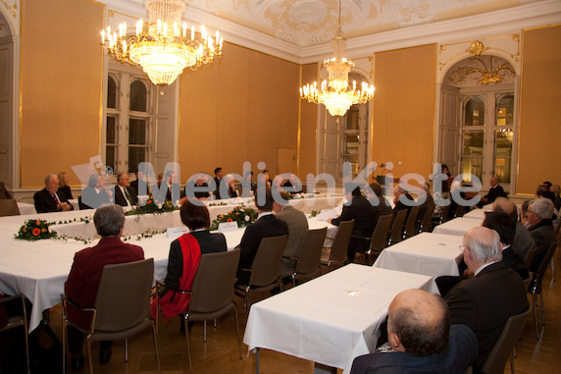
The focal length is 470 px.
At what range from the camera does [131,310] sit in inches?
127

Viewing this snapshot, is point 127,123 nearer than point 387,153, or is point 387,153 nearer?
point 127,123

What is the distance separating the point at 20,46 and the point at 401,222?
7.15 metres

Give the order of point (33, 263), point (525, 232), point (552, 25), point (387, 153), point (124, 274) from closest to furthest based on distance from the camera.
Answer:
point (124, 274), point (33, 263), point (525, 232), point (552, 25), point (387, 153)

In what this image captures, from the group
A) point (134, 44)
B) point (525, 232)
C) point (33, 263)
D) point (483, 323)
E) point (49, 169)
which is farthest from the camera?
point (49, 169)

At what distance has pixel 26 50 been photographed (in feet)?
27.0

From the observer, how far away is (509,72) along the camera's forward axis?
11989 mm

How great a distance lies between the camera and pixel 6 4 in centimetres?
787

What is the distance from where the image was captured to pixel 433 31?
38.6 feet

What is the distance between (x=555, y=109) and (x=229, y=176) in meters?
7.33

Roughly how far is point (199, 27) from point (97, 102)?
10.6 feet

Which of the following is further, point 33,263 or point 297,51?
point 297,51

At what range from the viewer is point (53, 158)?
870 centimetres

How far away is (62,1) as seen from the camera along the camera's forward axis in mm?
8610

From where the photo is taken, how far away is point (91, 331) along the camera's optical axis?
3.08 meters

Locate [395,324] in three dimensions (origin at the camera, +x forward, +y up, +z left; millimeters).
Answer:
(1866, -548, -460)

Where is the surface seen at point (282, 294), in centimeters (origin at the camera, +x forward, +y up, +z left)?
(298, -69, -2)

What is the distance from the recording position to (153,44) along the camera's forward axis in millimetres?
6086

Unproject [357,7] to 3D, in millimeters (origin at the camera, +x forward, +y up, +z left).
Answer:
(12541, 4828, -2070)

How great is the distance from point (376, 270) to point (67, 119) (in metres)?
7.34

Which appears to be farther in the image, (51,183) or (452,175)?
(452,175)

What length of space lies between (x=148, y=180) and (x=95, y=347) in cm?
722

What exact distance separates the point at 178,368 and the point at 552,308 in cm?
440
